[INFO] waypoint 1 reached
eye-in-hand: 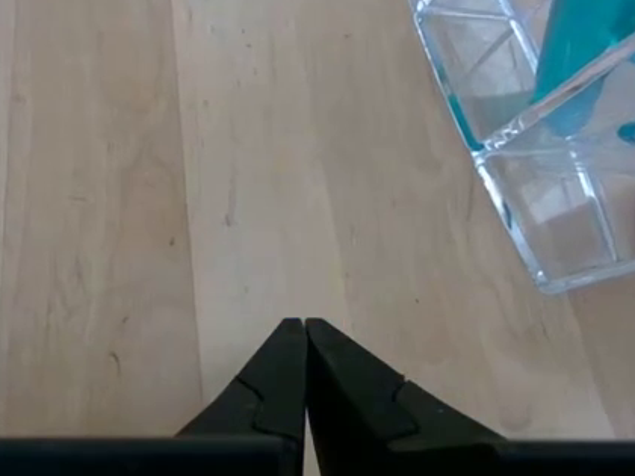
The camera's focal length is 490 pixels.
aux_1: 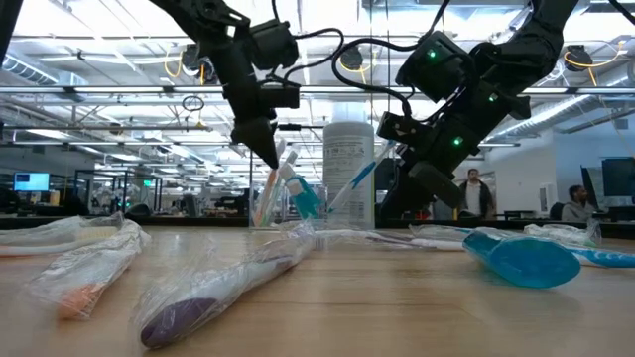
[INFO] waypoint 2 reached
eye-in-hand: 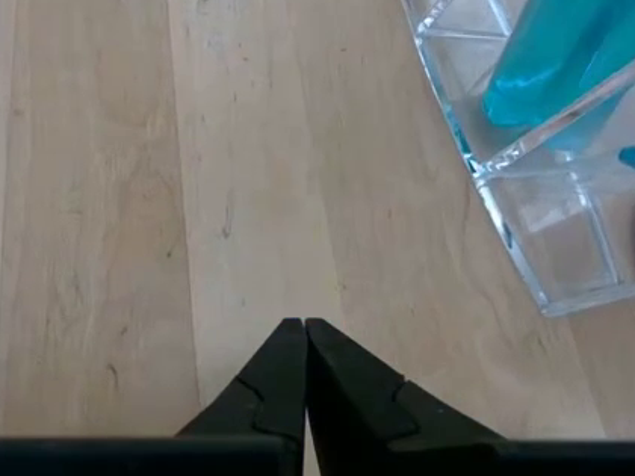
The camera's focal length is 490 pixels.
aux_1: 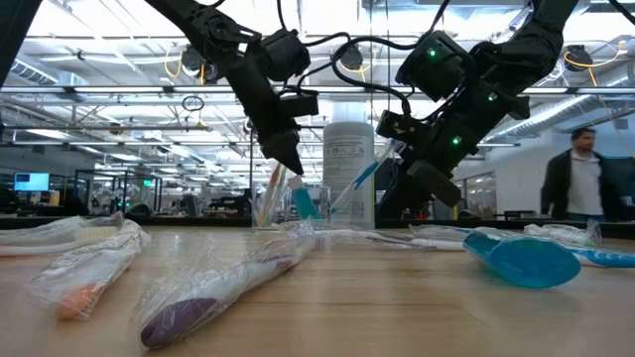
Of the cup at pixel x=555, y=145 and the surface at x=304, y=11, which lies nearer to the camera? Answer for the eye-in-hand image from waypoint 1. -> surface at x=304, y=11
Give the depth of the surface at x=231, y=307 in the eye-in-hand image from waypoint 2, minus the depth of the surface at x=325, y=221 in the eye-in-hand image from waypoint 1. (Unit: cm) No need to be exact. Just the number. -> -2
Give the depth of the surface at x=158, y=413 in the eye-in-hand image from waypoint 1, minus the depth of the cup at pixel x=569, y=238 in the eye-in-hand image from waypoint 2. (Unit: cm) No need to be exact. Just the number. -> -10
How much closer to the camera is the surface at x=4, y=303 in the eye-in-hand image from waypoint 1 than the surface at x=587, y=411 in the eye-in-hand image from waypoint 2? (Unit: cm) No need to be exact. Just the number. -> 7
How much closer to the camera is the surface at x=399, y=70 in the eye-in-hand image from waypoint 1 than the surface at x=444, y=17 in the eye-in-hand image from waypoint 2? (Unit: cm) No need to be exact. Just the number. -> 3
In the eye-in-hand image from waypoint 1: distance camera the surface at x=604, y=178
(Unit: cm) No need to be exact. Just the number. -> 23
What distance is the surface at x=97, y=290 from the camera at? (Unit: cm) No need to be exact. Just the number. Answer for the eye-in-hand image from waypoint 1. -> 12
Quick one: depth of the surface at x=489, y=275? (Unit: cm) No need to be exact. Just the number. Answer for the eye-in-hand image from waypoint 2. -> 18
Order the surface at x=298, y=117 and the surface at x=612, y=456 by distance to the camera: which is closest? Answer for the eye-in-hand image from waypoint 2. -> surface at x=612, y=456
